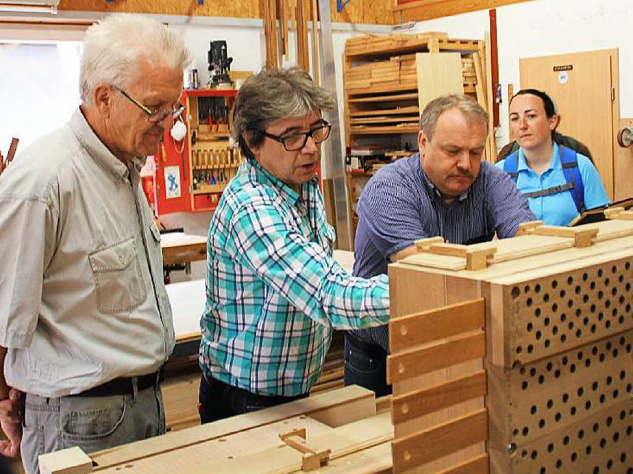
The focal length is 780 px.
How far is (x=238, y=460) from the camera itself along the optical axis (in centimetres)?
153

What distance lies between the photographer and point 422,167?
2262 mm

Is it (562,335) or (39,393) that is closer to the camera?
(562,335)

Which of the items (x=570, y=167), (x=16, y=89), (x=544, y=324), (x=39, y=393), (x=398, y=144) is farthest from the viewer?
(x=398, y=144)

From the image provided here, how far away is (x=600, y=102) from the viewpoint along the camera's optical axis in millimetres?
6309

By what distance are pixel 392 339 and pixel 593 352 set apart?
0.44 meters

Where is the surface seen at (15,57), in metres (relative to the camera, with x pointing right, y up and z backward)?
(-2.55, 1.52, -6.55)

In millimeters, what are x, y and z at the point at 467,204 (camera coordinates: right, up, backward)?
(441, 96, -2262)

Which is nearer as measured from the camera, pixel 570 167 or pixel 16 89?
pixel 570 167

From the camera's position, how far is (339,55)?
8.23m

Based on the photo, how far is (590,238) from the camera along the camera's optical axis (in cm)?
145

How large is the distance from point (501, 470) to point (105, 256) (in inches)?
38.0

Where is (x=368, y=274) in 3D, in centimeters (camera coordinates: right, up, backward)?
(15, -11, -230)

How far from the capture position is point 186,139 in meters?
6.73

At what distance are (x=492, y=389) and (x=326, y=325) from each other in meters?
0.58

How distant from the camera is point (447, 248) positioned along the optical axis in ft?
4.37

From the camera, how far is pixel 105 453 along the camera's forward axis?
1.59 meters

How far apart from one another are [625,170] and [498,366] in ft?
18.0

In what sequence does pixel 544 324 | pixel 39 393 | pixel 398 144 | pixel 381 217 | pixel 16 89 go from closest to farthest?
pixel 544 324
pixel 39 393
pixel 381 217
pixel 16 89
pixel 398 144

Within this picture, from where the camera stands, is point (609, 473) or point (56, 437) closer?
point (609, 473)

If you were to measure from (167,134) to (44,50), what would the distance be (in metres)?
1.34

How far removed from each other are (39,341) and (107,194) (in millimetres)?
362

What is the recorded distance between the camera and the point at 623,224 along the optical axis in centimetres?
164
